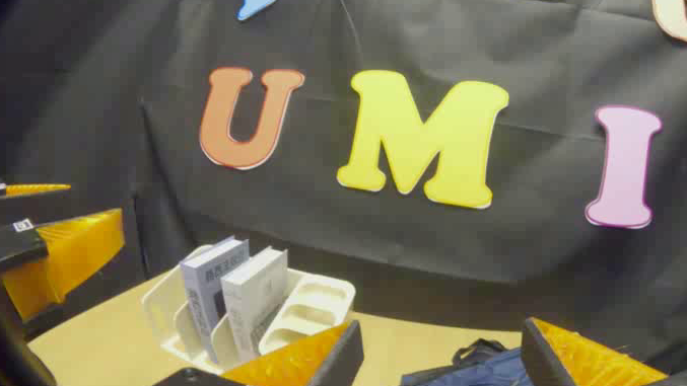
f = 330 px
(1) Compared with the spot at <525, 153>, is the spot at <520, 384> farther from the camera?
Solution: Nope
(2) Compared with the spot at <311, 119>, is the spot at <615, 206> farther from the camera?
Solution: Nope
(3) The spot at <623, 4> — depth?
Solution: 48.1 centimetres
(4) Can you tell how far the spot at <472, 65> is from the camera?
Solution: 65.8 centimetres
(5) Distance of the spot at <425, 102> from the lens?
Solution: 70.2 centimetres
